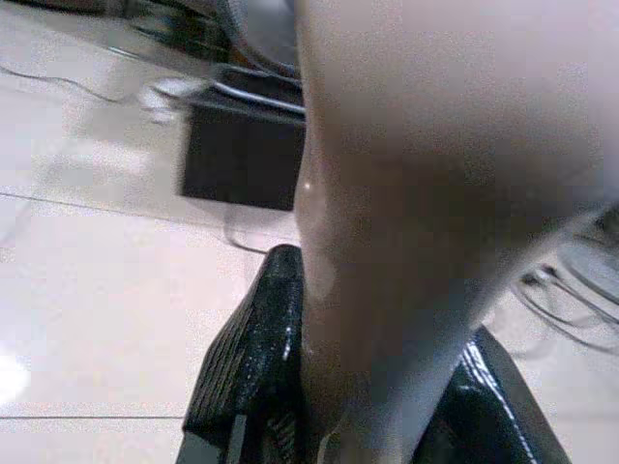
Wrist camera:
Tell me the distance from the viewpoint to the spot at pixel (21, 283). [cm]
About 74.3 centimetres

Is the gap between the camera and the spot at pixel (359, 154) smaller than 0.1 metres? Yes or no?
Yes

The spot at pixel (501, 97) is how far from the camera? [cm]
About 6.0 centimetres

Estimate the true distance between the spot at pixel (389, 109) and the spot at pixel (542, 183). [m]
About 0.028 metres

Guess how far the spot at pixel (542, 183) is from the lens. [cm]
About 6.4 centimetres

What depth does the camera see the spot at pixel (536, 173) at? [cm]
About 6.3 centimetres

